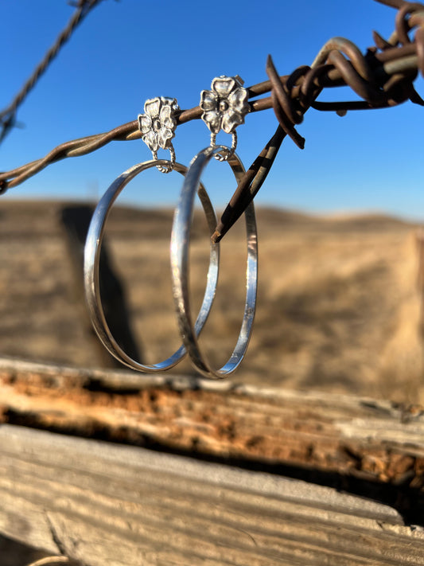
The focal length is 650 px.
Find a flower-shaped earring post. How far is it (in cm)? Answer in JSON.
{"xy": [224, 108], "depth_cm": 12.8}
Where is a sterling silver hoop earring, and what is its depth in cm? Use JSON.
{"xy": [216, 119], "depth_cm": 12.9}
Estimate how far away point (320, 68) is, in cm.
11.8
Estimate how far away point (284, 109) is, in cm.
12.1
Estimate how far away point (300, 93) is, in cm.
12.1
